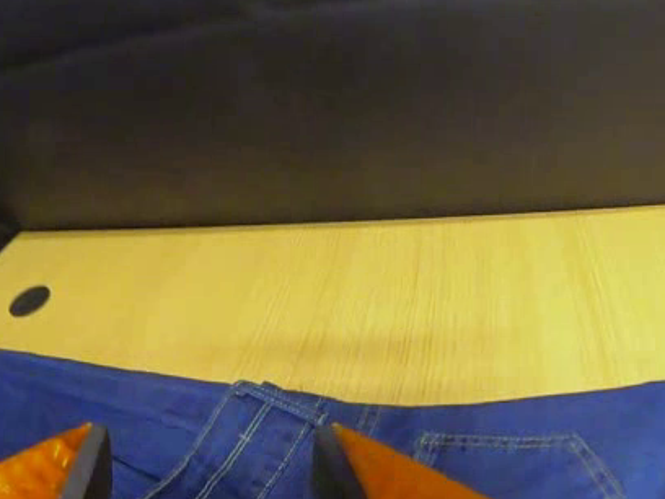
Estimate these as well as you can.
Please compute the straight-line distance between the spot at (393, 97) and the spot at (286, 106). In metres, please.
My estimate is 0.081m.
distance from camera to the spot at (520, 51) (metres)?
0.317m, roughly.
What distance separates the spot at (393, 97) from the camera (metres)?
Roughly 0.359m from the viewpoint.
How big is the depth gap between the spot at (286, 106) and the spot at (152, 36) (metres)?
Around 0.052m, I think.
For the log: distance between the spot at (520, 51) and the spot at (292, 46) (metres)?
Looks like 0.158m.
